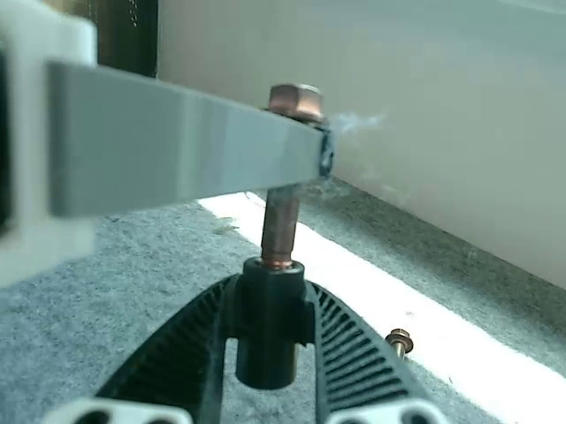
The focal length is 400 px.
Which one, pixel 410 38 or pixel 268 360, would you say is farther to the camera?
pixel 410 38

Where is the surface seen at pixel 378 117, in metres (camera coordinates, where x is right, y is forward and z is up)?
(0.105, 0.494, 0.118)

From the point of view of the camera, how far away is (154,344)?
0.089m

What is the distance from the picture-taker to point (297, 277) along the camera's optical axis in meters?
0.115

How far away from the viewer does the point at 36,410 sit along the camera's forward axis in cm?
20.9

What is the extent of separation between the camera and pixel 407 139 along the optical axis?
1.569ft

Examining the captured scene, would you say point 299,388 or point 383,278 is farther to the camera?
point 383,278

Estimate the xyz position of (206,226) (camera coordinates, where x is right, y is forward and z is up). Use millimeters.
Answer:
(-84, 386, -14)

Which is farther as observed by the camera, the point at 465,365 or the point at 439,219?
the point at 439,219

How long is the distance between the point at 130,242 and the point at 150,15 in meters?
0.514

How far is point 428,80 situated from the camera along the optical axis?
44.5 cm

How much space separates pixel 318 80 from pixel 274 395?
0.407m

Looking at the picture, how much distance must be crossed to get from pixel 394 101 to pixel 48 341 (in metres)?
0.414

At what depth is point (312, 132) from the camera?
121 millimetres

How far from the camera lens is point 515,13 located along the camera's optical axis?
37.7 cm

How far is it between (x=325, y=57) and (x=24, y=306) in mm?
424

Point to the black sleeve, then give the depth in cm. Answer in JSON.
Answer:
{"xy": [266, 339], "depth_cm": 11.1}

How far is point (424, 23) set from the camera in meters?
0.431
